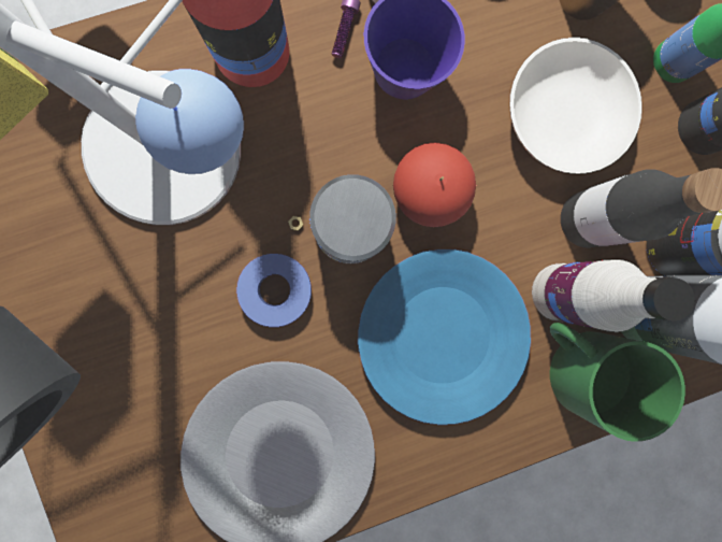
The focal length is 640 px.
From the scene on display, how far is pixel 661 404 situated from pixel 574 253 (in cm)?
17.4

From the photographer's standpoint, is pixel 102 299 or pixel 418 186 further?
pixel 102 299

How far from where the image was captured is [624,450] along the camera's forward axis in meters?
1.551

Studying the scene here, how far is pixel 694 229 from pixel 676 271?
2.68 inches

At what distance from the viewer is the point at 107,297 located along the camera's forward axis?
0.651 metres

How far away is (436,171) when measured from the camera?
0.590 meters

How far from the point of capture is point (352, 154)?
66.2 centimetres

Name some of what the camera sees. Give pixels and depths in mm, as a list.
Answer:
- bowl (575,105): 667 mm
- plate (444,337): 659 mm
- bolt (345,26): 649 mm

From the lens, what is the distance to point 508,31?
67.0 cm

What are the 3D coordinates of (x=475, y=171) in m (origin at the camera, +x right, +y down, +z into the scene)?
(0.119, -0.104, 0.666)

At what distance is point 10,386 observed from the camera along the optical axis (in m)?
0.285

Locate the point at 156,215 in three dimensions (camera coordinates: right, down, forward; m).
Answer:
(-0.198, -0.054, 0.639)

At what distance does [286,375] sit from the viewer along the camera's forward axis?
64.3 cm

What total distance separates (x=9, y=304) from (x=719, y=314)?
0.640 meters

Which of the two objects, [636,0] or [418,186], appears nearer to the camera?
[418,186]

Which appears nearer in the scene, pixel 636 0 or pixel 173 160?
pixel 173 160

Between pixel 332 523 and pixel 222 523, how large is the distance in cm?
10.6

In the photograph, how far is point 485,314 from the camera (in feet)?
2.168
